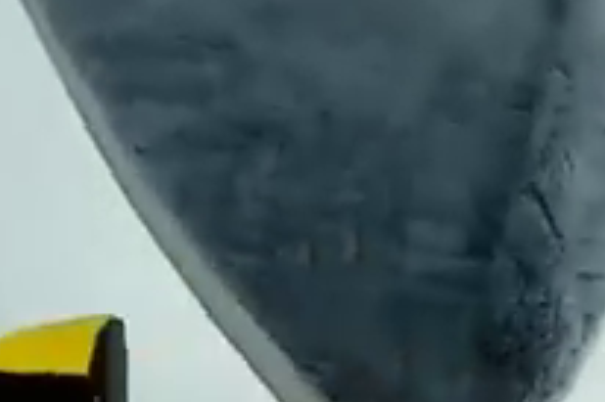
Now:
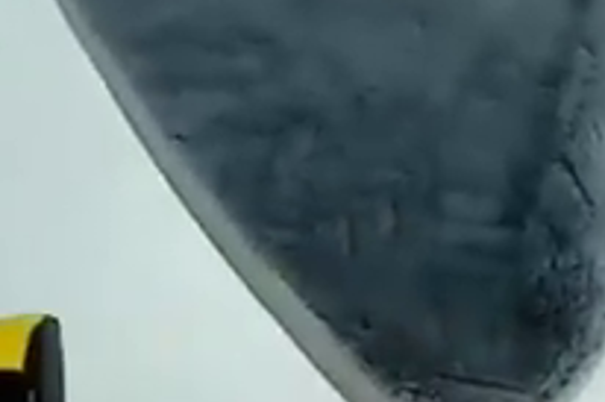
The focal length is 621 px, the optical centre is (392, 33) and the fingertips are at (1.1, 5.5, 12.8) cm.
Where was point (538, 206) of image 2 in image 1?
[506, 238]
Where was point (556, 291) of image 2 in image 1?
[522, 329]
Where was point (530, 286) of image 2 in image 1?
[495, 324]
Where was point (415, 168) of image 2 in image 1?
[379, 191]
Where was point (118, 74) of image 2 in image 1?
[78, 79]
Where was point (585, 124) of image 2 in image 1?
[557, 153]
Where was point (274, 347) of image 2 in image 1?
[234, 376]
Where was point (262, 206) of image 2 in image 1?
[223, 228]
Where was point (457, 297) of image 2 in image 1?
[419, 330]
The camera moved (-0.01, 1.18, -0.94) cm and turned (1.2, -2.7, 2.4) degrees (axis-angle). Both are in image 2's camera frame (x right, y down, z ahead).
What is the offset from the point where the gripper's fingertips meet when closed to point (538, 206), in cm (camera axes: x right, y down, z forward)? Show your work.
In image 1: (506, 238)
Lens distortion: small
Without the rotation = (506, 238) rotated by (-1.2, 2.7, -2.4) degrees = (546, 249)
Disparity in y = 249 - 206 = 43 px
Pixels from centre = 249 - 33 = 216 px
Depth = (focal length × move down - pixels from centre × move ahead) / disparity = (621 × 1.18 - 216 × (-0.94)) / 43 = (732.78 - (-203.04)) / 43 = 935.82 / 43 = 21.8 cm
Right of the camera ≈ 5.4 cm
Down from the camera ≈ 6.4 cm
From the fingertips = (right, down, depth) - fingertips = (5.4, 6.4, 21.8) - (1.1, 5.5, 12.8) = (4.3, 0.9, 9.0) cm
Between the fingers? no
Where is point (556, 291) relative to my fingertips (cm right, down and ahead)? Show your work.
In image 1: (522, 329)
Lens distortion: too large to triangulate
Depth by eye ≈ 18.5 cm
Right of the camera ≈ 5.3 cm
Down from the camera ≈ 8.4 cm
From the fingertips = (right, down, depth) - fingertips = (5.3, 8.4, 18.5) - (1.1, 5.5, 12.8) = (4.2, 2.9, 5.7) cm
Between the fingers? no
